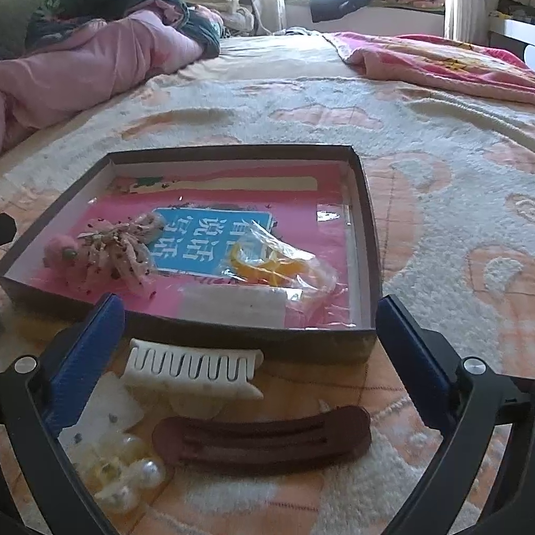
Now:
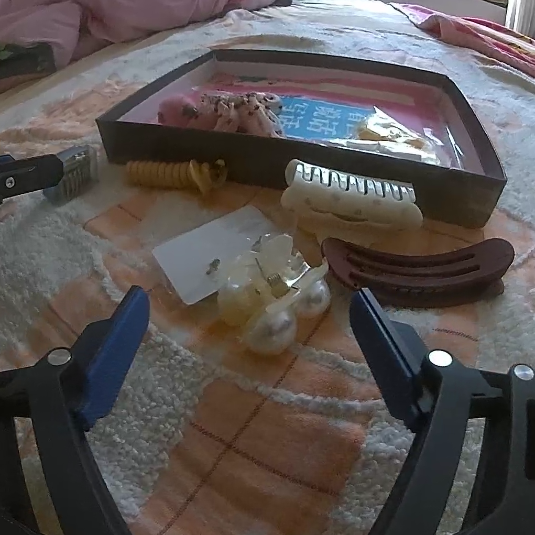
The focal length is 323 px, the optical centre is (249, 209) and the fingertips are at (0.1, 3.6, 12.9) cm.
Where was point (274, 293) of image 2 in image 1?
[107, 477]
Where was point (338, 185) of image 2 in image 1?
[169, 371]
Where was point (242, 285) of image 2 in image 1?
[85, 469]
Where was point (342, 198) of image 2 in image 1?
[172, 385]
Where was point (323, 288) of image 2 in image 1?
[155, 469]
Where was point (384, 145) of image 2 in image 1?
[247, 288]
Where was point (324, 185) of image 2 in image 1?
[154, 372]
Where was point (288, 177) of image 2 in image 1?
[129, 357]
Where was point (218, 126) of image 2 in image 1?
[88, 277]
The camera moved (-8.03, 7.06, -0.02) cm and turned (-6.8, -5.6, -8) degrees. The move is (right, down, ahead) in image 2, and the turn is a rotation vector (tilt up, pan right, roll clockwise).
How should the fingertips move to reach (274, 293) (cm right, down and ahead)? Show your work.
Same point in image 1: (107, 477)
Lens distortion: too large to triangulate
Depth ≈ 12.0 cm
Right of the camera = (x - centre x) × depth / focal length = (274 - 249) × 12.0 / 323 = 0.9 cm
Down from the camera = (y - centre y) × depth / focal length = (293 - 209) × 12.0 / 323 = 3.1 cm
From the fingertips = (right, down, depth) - fingertips = (0.9, 3.1, 12.0) - (0.1, 3.6, 12.9) = (0.8, -0.5, -0.9) cm
Between the fingers? yes
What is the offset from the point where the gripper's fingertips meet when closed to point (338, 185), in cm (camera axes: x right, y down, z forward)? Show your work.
Same point in image 1: (169, 371)
Lens distortion: too large to triangulate
Depth ≈ 15.8 cm
Right of the camera = (x - centre x) × depth / focal length = (338 - 249) × 15.8 / 323 = 4.4 cm
Down from the camera = (y - centre y) × depth / focal length = (185 - 209) × 15.8 / 323 = -1.2 cm
From the fingertips = (right, down, depth) - fingertips = (4.4, -1.2, 15.8) - (0.1, 3.6, 12.9) = (4.3, -4.8, 2.9) cm
Between the fingers? no
